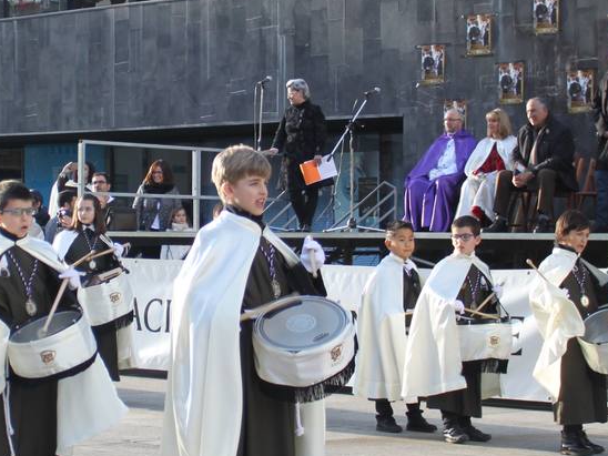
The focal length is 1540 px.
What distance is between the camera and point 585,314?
469 inches

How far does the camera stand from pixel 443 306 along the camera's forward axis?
12.9m

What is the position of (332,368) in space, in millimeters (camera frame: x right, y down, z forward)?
(136, 689, 7585)

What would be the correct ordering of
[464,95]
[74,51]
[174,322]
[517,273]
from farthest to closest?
[74,51] > [464,95] > [517,273] > [174,322]

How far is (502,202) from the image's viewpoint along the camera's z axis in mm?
16960

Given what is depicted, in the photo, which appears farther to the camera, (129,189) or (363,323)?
(129,189)

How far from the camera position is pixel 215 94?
23.5 m

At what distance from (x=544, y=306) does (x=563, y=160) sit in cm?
483

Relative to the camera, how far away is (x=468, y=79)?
20.4 meters

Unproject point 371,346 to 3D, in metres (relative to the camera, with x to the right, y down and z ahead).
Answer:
(0.58, 1.03, 13.46)

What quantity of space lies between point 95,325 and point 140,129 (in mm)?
10884

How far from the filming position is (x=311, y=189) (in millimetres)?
18325

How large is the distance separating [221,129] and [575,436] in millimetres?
13391

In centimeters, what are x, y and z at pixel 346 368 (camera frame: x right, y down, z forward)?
(21, 69, 765)

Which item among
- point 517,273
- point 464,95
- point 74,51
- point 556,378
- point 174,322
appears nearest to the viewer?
point 174,322

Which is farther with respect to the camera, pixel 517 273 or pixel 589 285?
pixel 517 273

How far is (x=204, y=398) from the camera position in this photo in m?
7.67

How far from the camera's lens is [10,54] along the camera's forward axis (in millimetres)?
26519

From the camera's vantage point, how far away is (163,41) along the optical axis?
2393 centimetres

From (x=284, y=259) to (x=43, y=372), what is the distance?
155 cm

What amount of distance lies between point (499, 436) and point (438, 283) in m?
1.35

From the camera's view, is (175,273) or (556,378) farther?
(175,273)

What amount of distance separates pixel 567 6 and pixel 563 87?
100 cm
